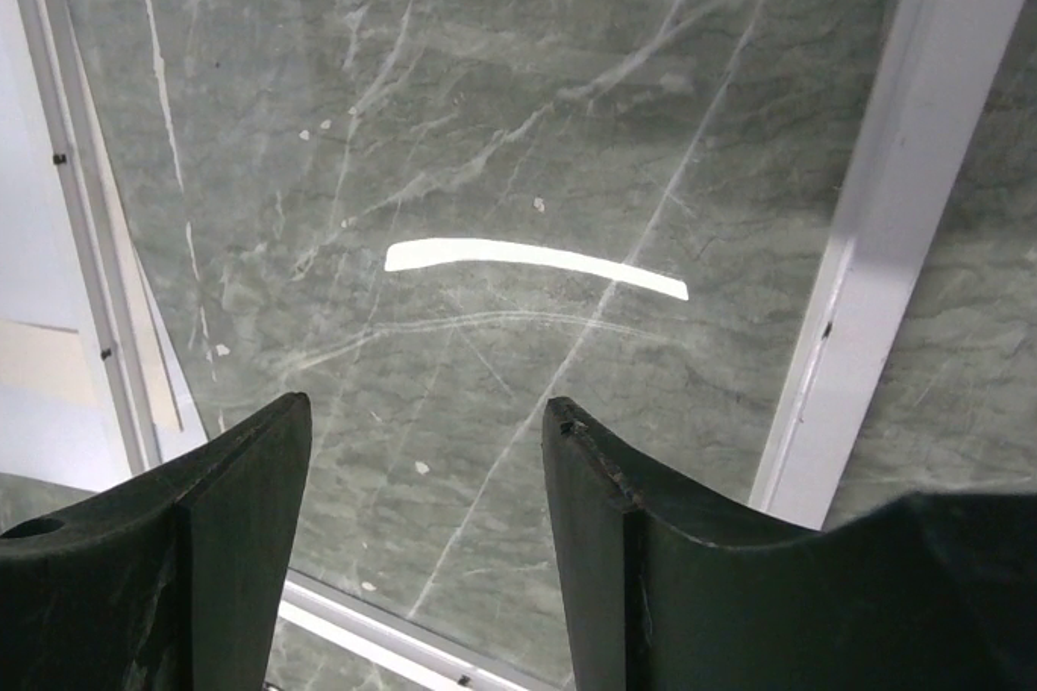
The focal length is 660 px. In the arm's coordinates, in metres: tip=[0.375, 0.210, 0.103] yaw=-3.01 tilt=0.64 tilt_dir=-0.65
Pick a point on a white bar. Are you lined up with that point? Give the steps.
White bar: pixel (960, 0)
Where the gripper would land if lowered vertically: (561, 279)
Offset right in the image: about 0.090 m
Offset up in the image: about 0.084 m
Image right, in the arm's axes = (cos(yaw), sin(yaw)) = (cos(-3.01), sin(-3.01)) = (-0.991, -0.131)
Image up, in the arm's axes = (-sin(yaw), cos(yaw)) = (0.131, -0.991)
Move = offset right * image right + offset up * image up = 0.090 * (-0.991, -0.131) + 0.084 * (0.131, -0.991) = (-0.078, -0.095) m
New position = tip + move = (0.375, 0.210) + (-0.078, -0.095) = (0.297, 0.115) m
Length of the move = sqrt((-0.078)^2 + (-0.095)^2) = 0.123 m
Lined up (within 0.02 m)? 0.123 >= 0.02, so no
